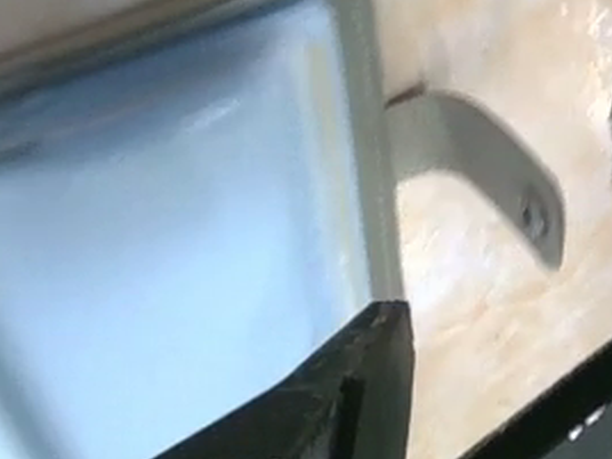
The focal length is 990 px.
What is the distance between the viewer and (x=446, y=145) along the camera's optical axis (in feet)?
0.708

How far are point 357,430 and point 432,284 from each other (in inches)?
5.94

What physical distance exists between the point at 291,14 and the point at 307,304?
6.5cm

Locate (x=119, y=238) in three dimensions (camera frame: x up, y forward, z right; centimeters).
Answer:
(-0.1, 17.0, -2.9)

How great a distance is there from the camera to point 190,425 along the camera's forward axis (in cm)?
20.8

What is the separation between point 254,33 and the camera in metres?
0.168

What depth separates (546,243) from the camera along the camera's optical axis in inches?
7.41

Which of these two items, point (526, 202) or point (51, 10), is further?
point (526, 202)

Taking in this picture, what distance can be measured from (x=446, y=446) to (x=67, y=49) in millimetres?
191

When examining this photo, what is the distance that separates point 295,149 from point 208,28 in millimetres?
31

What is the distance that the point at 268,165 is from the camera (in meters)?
0.182

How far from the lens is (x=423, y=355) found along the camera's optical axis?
267mm

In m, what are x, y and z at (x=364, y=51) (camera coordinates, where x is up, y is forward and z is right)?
(0.034, 0.189, 0.012)

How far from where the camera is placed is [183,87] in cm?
16.4

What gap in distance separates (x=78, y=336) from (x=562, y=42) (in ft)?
0.397

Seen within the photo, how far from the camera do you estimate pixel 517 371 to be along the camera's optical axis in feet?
0.981

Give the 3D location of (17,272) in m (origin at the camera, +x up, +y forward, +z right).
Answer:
(-0.007, 0.166, -0.043)

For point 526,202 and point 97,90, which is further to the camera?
point 526,202

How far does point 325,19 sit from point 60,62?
0.147 ft

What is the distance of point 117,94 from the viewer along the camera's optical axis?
0.162 meters
